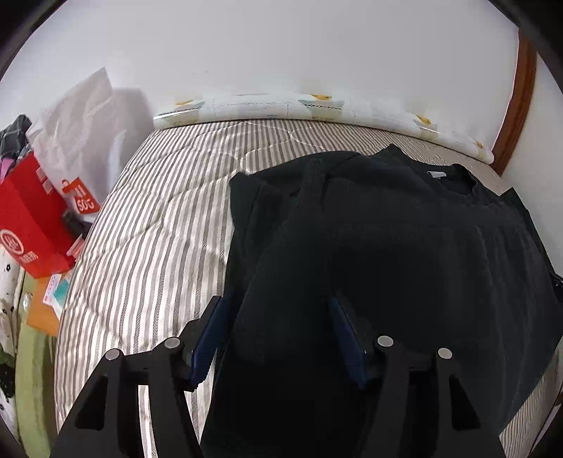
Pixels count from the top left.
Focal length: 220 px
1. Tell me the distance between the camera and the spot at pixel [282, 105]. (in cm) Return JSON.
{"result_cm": 31.5}
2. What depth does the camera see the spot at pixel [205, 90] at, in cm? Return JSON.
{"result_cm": 31.3}
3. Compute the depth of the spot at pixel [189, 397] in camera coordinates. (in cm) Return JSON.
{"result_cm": 10.2}
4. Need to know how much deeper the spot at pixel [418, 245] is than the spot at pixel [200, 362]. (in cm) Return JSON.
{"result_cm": 8.1}
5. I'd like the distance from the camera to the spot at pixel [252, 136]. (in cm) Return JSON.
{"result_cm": 29.2}
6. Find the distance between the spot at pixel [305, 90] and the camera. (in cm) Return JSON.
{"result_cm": 32.6}
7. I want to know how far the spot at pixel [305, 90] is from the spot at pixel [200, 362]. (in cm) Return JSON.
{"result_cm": 41.7}
